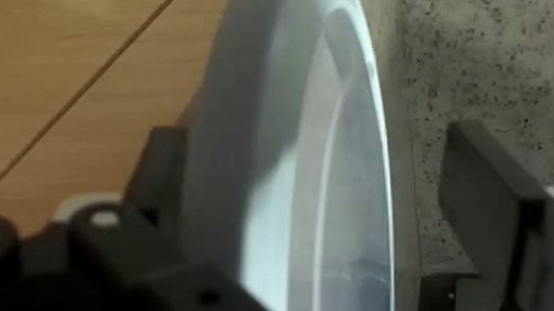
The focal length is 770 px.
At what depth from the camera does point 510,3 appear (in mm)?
439

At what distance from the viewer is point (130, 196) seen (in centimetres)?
13.5

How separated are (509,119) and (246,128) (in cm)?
36.4

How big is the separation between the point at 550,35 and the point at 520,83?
3.3 cm

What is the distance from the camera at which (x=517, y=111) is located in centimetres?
47.3

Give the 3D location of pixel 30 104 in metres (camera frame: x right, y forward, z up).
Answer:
(-0.104, 0.314, 0.021)

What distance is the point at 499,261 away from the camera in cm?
16.0

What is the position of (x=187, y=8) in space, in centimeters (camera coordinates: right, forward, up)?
(-4.6, 38.8, 7.5)

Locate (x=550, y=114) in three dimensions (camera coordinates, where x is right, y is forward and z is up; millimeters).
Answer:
(156, 470, 25)

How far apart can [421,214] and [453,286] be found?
2.20 inches

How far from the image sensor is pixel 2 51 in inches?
14.60

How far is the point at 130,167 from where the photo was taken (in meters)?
0.260

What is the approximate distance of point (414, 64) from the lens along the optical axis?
467 mm

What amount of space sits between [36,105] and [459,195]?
195 millimetres

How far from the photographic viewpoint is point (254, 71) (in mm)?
147

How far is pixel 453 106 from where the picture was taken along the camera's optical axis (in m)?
0.477
